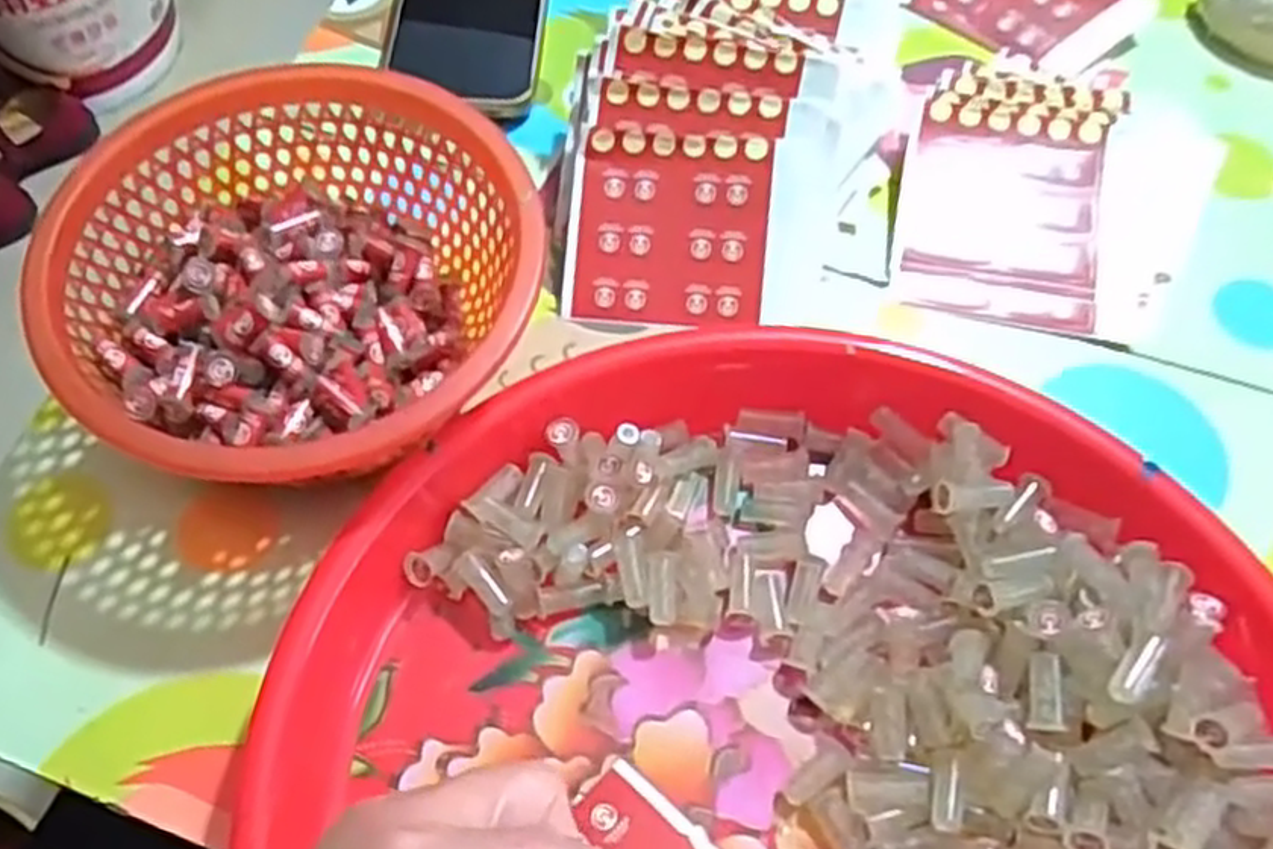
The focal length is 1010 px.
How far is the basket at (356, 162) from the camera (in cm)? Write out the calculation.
Opposite edges: (21, 274), (543, 274)
Real size ≈ 19.4 cm
Apparent size = 543 - 21 = 522 px
Distance from the camera = focal length · real size / apparent size = 1010 · 19.4 / 522 = 37.5 cm
